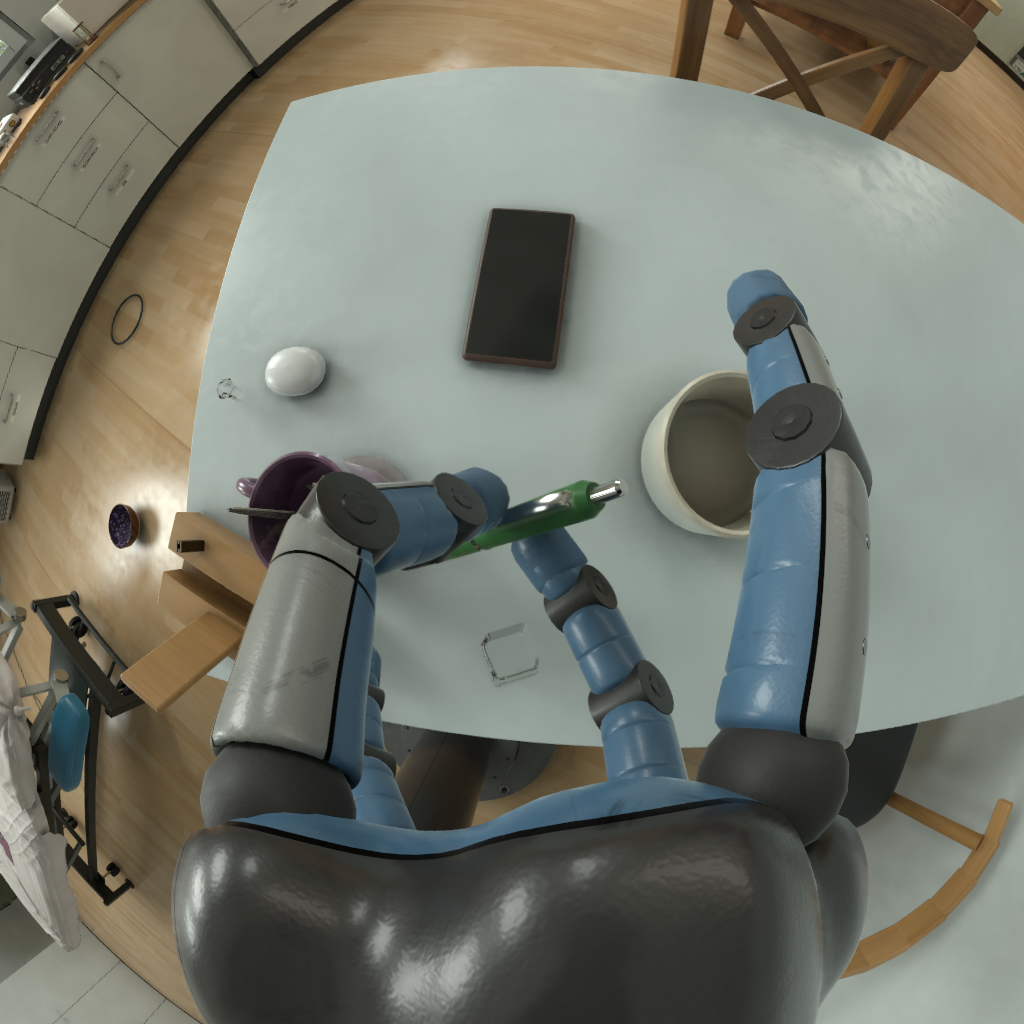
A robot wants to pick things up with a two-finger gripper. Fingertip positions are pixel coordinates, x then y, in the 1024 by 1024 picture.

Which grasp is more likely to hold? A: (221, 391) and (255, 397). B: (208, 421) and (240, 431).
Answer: A

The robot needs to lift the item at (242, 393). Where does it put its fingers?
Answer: [[237, 410], [240, 375]]

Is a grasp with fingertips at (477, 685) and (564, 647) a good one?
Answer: Yes

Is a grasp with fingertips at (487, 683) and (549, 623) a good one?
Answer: Yes

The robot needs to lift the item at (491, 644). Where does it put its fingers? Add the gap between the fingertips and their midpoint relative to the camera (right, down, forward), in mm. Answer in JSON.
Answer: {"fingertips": [[478, 660], [546, 637]], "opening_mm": 58, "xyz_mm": [0, 108, 351]}

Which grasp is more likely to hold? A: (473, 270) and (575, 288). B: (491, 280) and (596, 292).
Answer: A

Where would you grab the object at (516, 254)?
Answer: [[470, 280], [575, 290]]

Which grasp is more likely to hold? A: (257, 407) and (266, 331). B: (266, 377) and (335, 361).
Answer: B

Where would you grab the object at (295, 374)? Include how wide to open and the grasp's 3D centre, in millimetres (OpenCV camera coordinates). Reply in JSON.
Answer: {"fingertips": [[299, 408], [300, 341]], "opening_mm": 65, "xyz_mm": [-191, -124, 371]}

